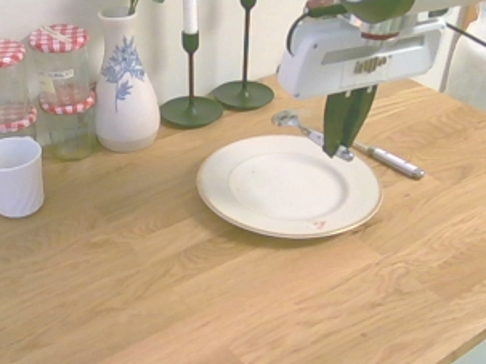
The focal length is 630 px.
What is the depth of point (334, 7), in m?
0.634
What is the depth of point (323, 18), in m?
0.638
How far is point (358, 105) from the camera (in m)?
0.727
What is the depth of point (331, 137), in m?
0.758
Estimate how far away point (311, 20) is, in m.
0.630
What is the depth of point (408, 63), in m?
0.707
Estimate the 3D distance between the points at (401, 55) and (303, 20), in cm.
14.0
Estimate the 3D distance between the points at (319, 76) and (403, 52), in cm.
10.8
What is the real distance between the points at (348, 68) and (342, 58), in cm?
1.6
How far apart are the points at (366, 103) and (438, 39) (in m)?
0.101
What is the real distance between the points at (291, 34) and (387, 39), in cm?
10.5
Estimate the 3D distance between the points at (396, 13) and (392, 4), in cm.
1.6
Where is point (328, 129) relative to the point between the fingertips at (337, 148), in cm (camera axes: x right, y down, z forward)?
-1.6, -2.1, -1.8
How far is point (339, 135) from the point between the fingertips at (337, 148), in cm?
3.3
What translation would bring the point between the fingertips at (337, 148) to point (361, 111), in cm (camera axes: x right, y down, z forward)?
1.8, -3.9, -4.0
